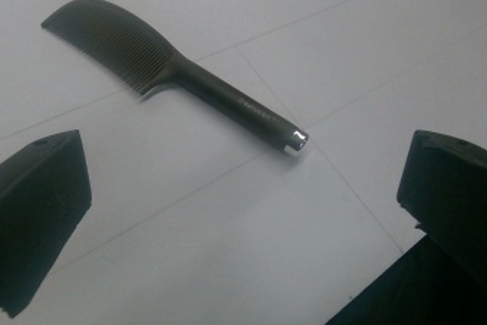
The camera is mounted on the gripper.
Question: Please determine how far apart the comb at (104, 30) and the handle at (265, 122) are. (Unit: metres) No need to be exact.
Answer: Around 0.14 meters

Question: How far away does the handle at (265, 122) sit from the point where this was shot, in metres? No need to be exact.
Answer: Around 0.21 meters

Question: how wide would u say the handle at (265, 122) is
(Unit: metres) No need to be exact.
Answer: Around 0.02 meters

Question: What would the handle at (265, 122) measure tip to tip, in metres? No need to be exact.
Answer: Around 0.11 meters

